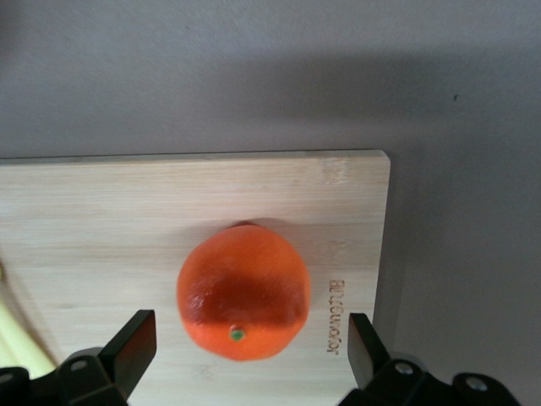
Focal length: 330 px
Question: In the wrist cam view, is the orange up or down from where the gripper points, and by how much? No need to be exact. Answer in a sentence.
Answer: It's 1 inch up.

